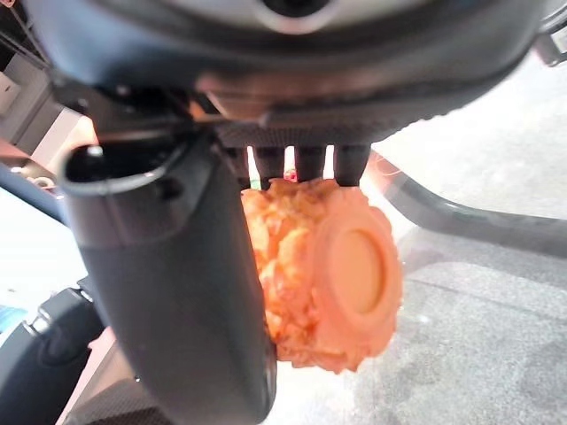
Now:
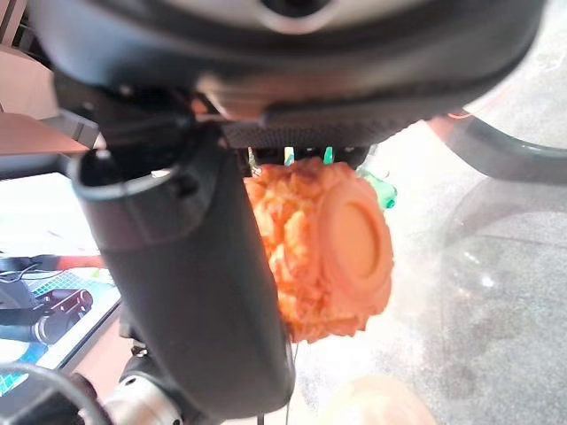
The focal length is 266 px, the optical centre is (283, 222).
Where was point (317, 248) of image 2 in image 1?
moved
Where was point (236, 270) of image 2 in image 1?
on the gripper
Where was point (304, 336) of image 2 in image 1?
on the gripper
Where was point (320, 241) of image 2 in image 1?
moved
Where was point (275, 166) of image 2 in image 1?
moved
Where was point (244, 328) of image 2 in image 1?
on the gripper
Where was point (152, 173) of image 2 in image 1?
moved
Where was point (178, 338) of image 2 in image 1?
on the gripper
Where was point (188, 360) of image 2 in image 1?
on the gripper
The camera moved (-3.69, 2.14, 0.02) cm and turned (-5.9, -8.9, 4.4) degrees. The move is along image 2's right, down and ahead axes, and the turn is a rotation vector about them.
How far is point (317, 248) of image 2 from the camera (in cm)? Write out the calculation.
Match in image 1: it moved, so can't triangulate
Estimated depth ≈ 9.7 cm
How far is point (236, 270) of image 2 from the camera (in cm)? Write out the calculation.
Match in image 1: it moves with the camera, so can't triangulate
Estimated depth ≈ 6.0 cm
